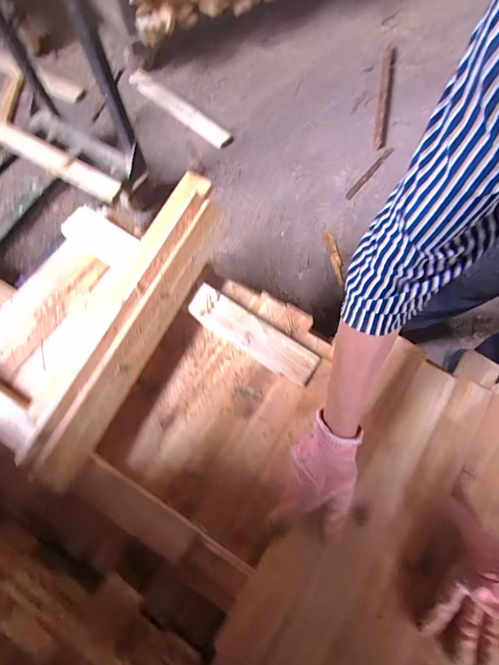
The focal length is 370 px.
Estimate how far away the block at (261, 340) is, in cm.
60.9
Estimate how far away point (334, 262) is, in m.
1.14
